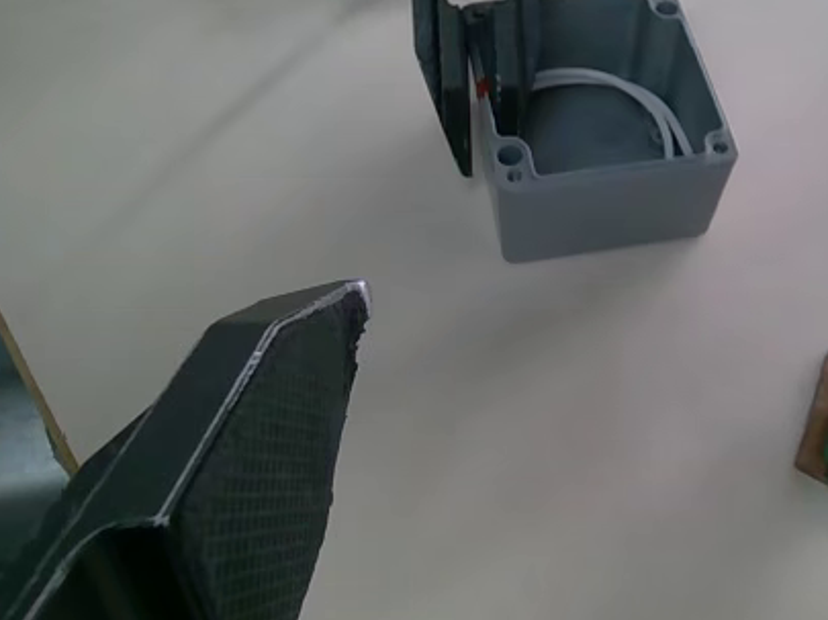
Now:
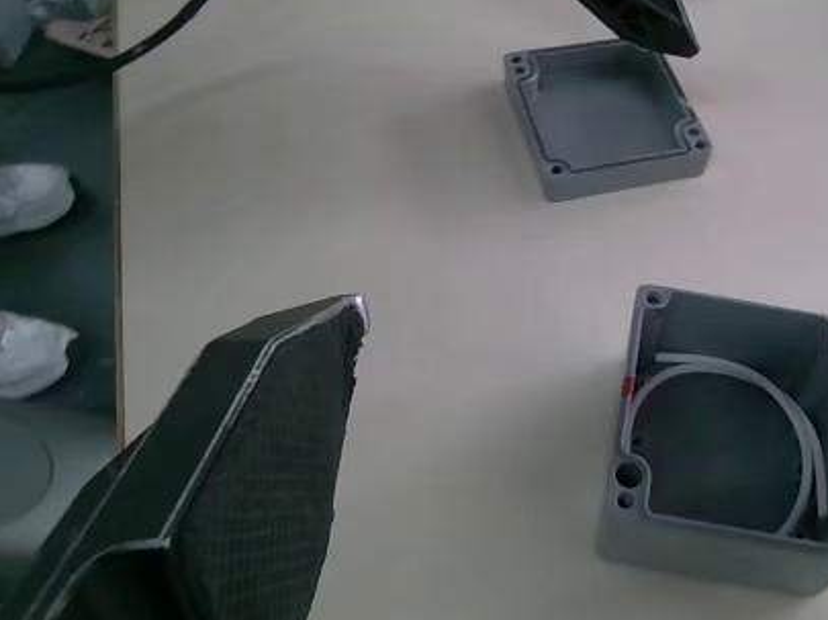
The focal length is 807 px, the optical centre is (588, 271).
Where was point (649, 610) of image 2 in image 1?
[568, 290]
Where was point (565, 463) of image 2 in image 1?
[451, 202]
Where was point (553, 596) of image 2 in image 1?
[479, 306]
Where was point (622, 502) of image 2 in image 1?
[510, 175]
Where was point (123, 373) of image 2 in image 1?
out of view
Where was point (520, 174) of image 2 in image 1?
out of view
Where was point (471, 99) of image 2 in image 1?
out of view
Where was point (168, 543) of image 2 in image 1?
on the gripper
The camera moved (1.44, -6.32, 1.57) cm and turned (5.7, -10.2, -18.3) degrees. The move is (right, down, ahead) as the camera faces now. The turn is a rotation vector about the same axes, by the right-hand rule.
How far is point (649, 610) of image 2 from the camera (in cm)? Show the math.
In image 1: (568, 290)
Lens distortion: small
Without the rotation = (568, 290) rotated by (-5.7, 10.2, 18.3) degrees = (693, 386)
Disparity in y = 386 - 610 = -224 px
Pixels from centre = 386 - 271 = 115 px
Depth = (focal length × move down - pixels from centre × move ahead) / disparity = (807 × (-6.32) - 115 × 1.57) / (-224) = (-5100.24 - 180.55) / (-224) = -5280.79 / (-224) = 23.6 cm
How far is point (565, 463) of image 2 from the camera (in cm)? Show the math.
In image 1: (451, 202)
Lens distortion: small
Without the rotation = (451, 202) rotated by (-5.7, 10.2, 18.3) degrees = (609, 265)
Disparity in y = 265 - 463 = -198 px
Pixels from centre = 265 - 271 = -6 px
Depth = (focal length × move down - pixels from centre × move ahead) / disparity = (807 × (-6.32) - (-6) × 1.57) / (-198) = (-5100.24 - (-9.42)) / (-198) = -5090.82 / (-198) = 25.7 cm
